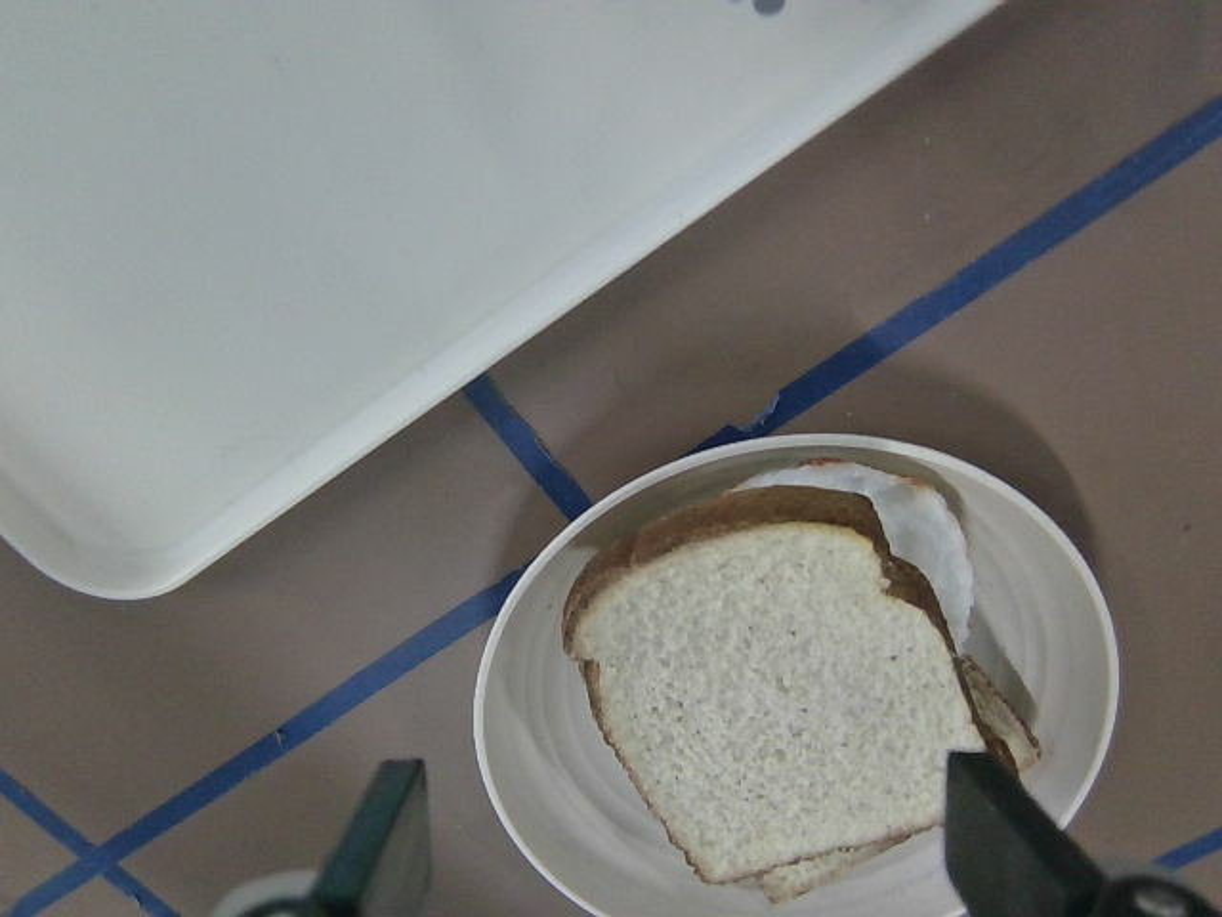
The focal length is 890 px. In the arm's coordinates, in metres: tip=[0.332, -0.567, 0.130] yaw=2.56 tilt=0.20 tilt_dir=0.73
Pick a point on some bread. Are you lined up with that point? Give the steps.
Bread: pixel (783, 707)
Going straight down, the gripper lands at: (674, 585)
Gap right in the picture ≈ 0.030 m
Gap up in the picture ≈ -0.040 m
Picture right, in the arm's axes = (cos(yaw), sin(yaw)) = (cos(2.56), sin(2.56)) = (-0.836, 0.549)
Picture up, in the arm's axes = (-sin(yaw), cos(yaw)) = (-0.549, -0.836)
Move = gap right * picture right + gap up * picture up = 0.030 * (-0.836, 0.549) + (-0.040) * (-0.549, -0.836) = (-0.003, 0.050) m
Goal = tip + move = (0.332, -0.567) + (-0.003, 0.050) = (0.329, -0.517) m
Distance to move = sqrt((-0.003)^2 + 0.050^2) = 0.050 m
Lined up (within 0.02 m)? 0.050 >= 0.02, so no
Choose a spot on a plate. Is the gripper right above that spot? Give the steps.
Plate: pixel (569, 810)
Going straight down, the gripper lands at: (674, 585)
Gap right in the picture ≈ -0.036 m
Gap up in the picture ≈ -0.105 m
Picture right, in the arm's axes = (cos(yaw), sin(yaw)) = (cos(2.56), sin(2.56)) = (-0.836, 0.549)
Picture up, in the arm's axes = (-sin(yaw), cos(yaw)) = (-0.549, -0.836)
Move = gap right * picture right + gap up * picture up = -0.036 * (-0.836, 0.549) + (-0.105) * (-0.549, -0.836) = (0.088, 0.068) m
Goal = tip + move = (0.332, -0.567) + (0.088, 0.068) = (0.420, -0.499) m
Distance to move = sqrt(0.088^2 + 0.068^2) = 0.111 m
Lined up (within 0.02 m)? 0.111 >= 0.02, so no
